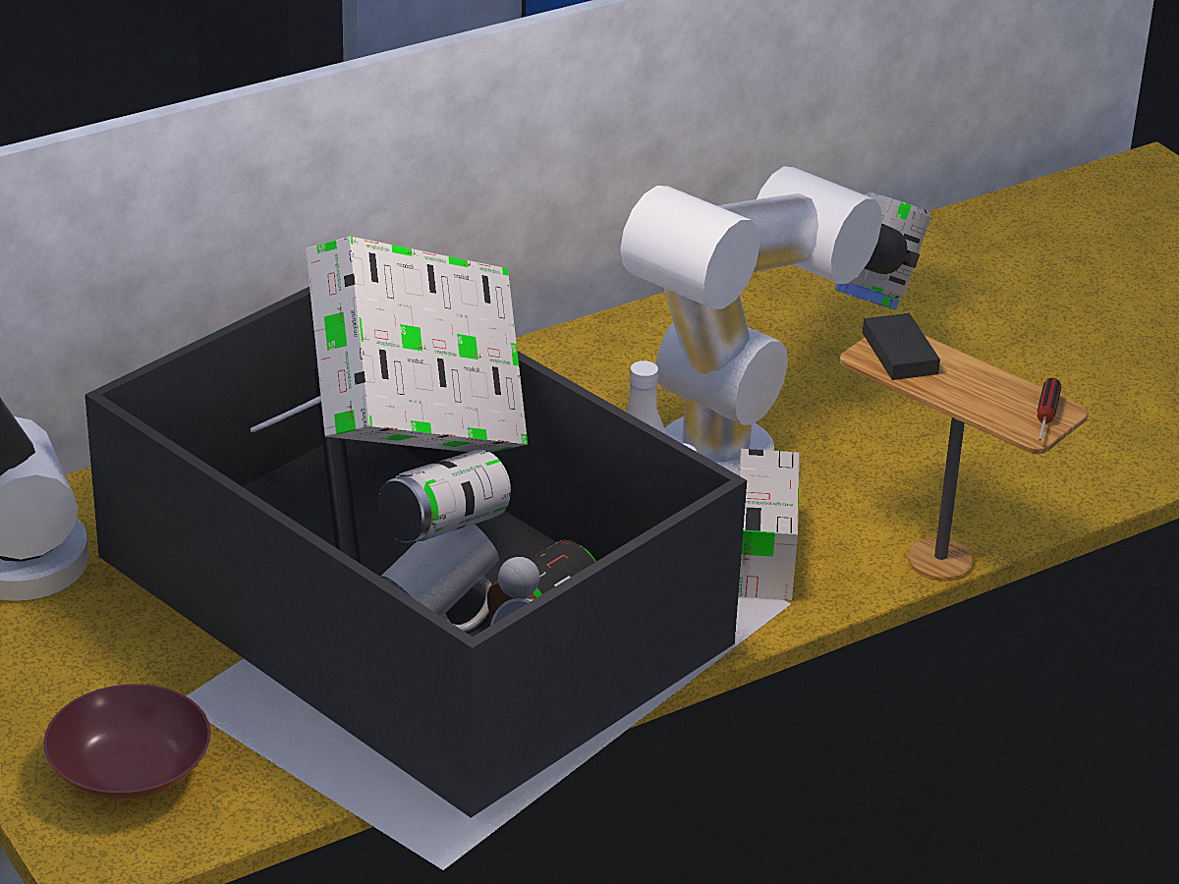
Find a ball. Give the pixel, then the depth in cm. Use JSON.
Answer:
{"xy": [519, 578], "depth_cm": 291.3}

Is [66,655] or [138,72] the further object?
[138,72]

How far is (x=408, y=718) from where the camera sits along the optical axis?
2.88 meters

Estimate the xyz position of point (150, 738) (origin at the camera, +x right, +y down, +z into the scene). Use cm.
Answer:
(-45.3, 30.6, 295.5)

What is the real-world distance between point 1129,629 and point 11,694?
1975 mm

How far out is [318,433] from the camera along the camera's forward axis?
3.38 metres

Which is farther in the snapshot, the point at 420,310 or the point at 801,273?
the point at 801,273

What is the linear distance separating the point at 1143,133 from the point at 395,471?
2743 millimetres

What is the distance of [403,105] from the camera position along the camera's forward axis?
340.6 cm

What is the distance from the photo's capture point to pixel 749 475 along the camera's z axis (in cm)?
321.7

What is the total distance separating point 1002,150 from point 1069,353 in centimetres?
49.3

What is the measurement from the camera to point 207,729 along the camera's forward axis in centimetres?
291.2

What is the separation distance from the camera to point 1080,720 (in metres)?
4.19

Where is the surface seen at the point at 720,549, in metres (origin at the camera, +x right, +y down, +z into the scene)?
(0.138, 0.113, 3.011)

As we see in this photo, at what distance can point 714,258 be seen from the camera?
3.08 meters

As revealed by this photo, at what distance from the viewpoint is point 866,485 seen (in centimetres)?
336.8

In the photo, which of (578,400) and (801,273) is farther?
(801,273)

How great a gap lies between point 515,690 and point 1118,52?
1.66 meters
